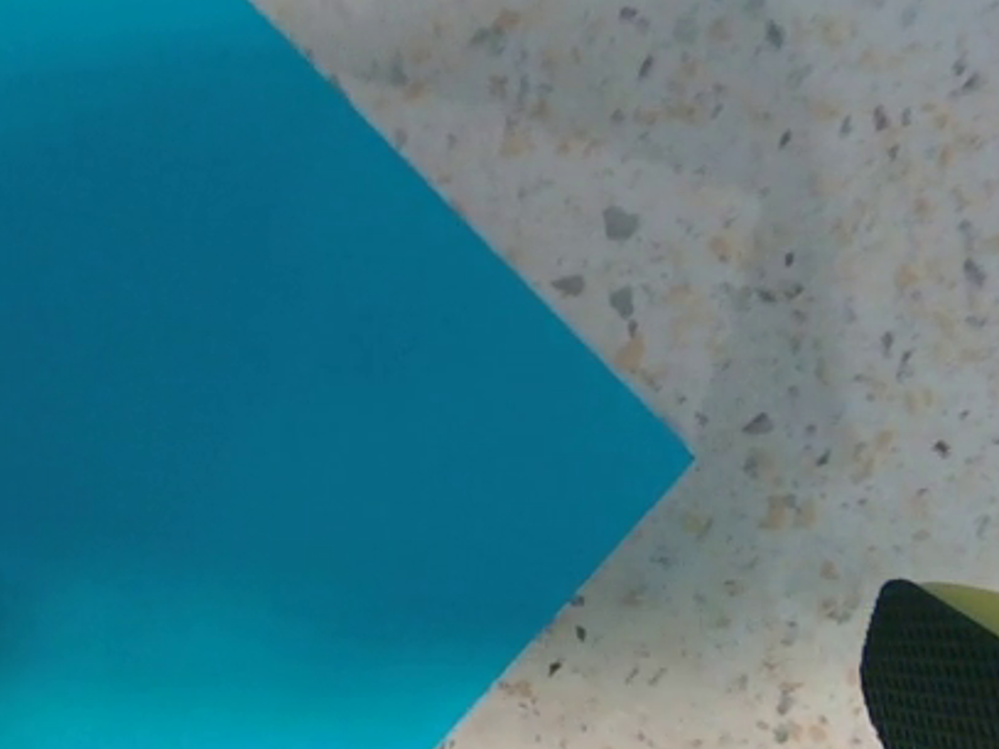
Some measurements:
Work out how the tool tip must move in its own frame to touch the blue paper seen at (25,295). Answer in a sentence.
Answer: That's 0.038 meters left, 0.028 meters up and 0.017 meters forward.
